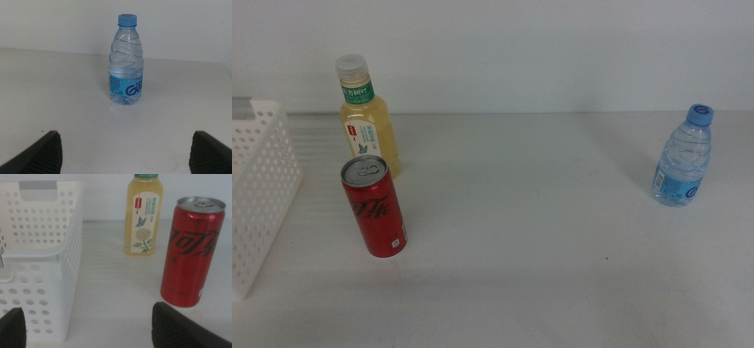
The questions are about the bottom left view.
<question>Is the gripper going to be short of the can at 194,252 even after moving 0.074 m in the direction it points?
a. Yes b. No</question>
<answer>a.</answer>
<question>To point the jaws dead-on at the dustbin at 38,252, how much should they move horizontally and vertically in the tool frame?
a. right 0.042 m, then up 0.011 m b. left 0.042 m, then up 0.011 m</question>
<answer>b.</answer>
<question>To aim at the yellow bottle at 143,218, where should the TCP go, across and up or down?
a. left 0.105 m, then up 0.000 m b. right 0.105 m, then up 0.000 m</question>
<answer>b.</answer>
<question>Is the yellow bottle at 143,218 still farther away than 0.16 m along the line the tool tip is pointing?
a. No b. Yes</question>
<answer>b.</answer>
